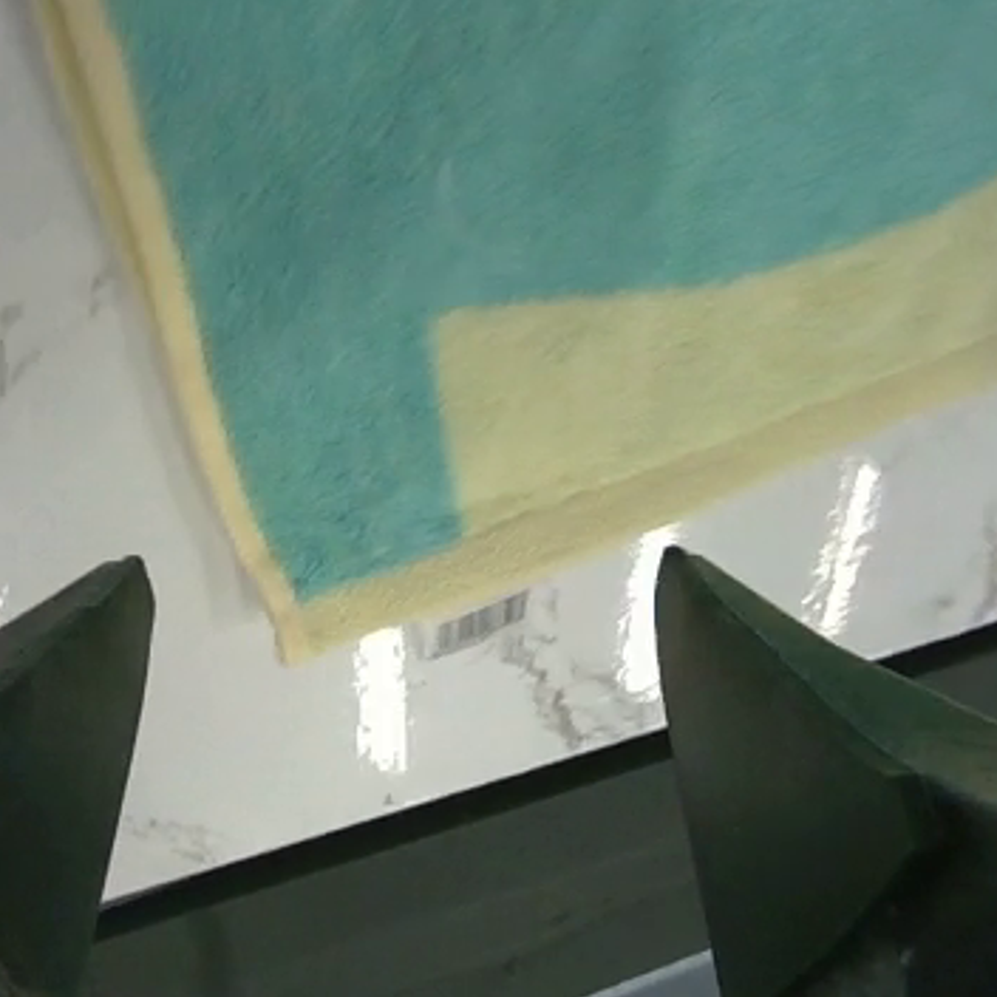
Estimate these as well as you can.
The left/right gap between the gripper fingers and the small barcode label at <480, 621> measures 0.7 in to the right.
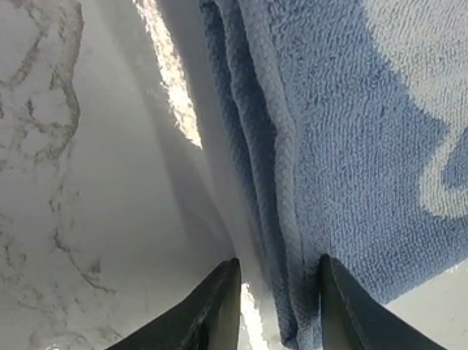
The left/right gap between the gripper fingers and the grey-blue towel at <445, 90> measures 1.9 in to the right.
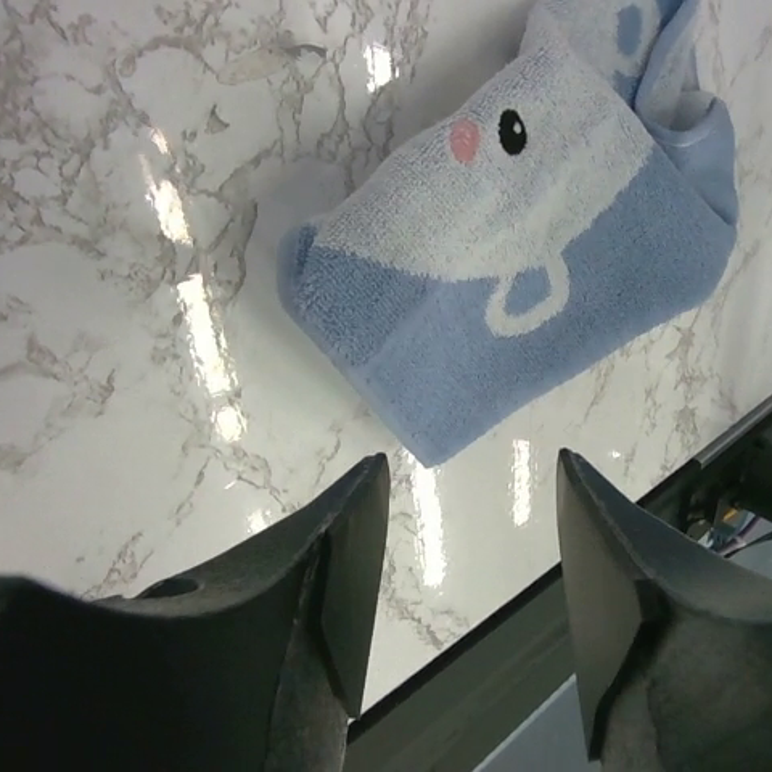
The left/right gap between the gripper fingers and the blue towel at <515, 259> measures 0.6 in to the right.
